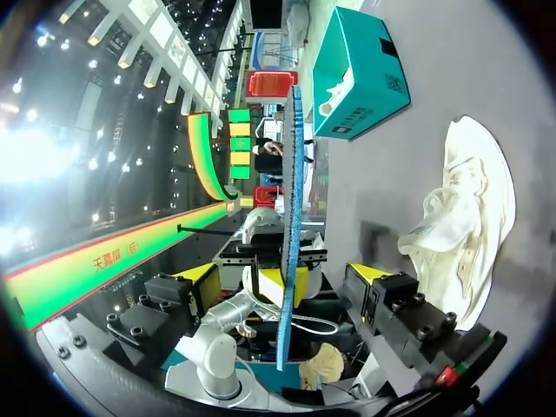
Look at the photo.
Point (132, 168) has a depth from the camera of 4.43 meters.
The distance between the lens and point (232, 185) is 8.22 meters.
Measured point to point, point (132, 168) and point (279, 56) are 7.05 meters apart.
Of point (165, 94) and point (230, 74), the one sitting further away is point (230, 74).
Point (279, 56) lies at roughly 6.00 meters from the camera.
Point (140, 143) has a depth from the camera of 4.58 meters.
